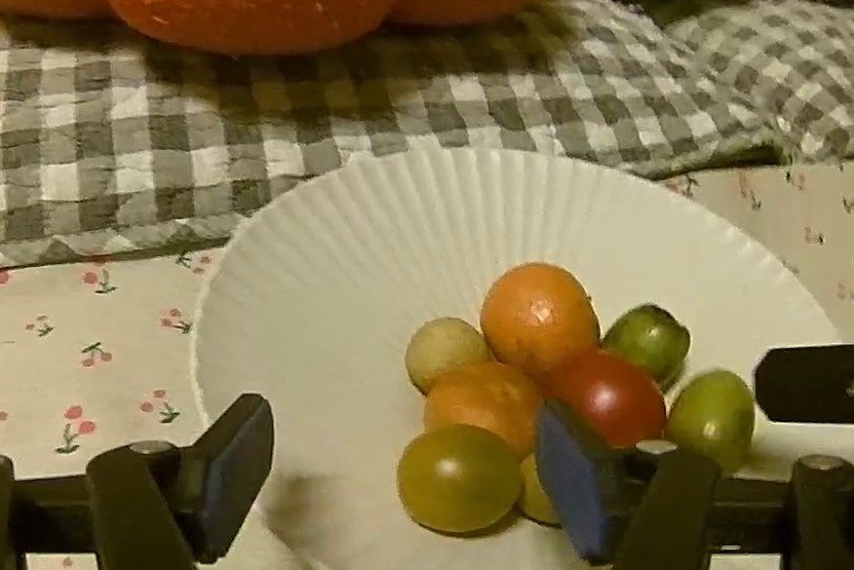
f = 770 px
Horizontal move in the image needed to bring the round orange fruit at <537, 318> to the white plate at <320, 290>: left.
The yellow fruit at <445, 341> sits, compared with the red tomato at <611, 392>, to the left in the photo.
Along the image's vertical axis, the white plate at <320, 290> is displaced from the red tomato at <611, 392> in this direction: up.
